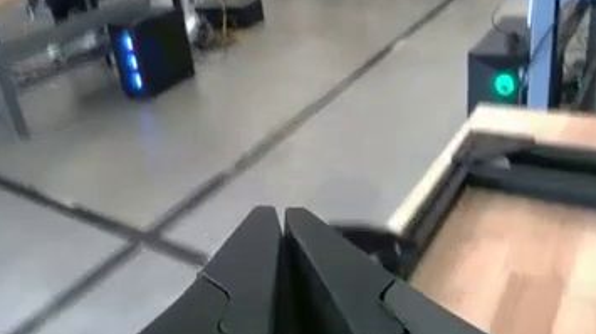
Measured from the camera, the surface at (428, 222) is 46 centimetres away.
Judging by eye, the surface at (17, 331) is 151 centimetres from the camera.
Along the camera's viewing axis, the surface at (282, 133) is 242 centimetres out.
The estimated distance from the surface at (551, 86) to the surface at (227, 118) is 151 centimetres.
The surface at (308, 302) appears at a camera distance of 8 centimetres.
